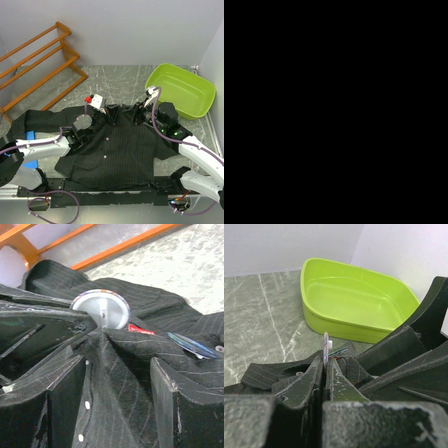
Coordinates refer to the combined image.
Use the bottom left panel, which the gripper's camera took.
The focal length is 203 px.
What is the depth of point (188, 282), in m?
0.409
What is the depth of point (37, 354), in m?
0.157
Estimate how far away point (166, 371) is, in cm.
10.7
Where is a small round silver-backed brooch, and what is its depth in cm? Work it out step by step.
Position in the image: (100, 308)
Edge pixels: (82, 293), (126, 323)
Span in pixels = sqrt((126 - 82)^2 + (323 - 293)^2) = 53 px
True span: about 3.9 cm
Distance = focal length * true span / span in pixels = 203 * 3.9 / 53 = 14.9 cm
